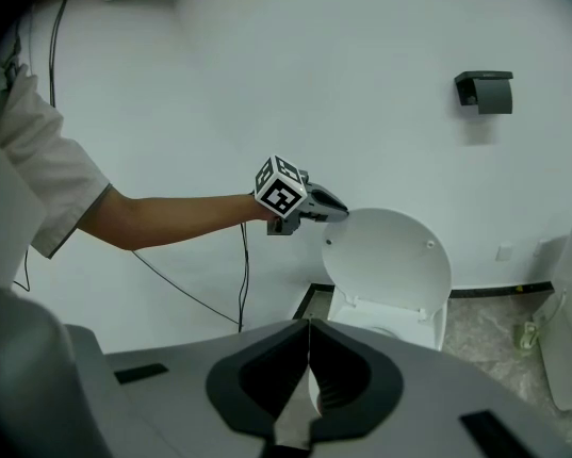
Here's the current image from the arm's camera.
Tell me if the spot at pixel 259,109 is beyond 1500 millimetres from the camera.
no
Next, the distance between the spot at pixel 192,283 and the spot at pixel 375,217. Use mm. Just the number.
706
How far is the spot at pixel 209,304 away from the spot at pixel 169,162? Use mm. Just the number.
627
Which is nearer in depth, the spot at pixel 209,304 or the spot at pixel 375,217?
spot at pixel 375,217
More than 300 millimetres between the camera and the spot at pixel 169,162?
yes
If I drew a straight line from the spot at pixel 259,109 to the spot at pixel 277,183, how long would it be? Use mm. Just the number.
675
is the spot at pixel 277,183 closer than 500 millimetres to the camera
yes
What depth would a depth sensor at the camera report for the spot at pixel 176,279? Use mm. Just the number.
572
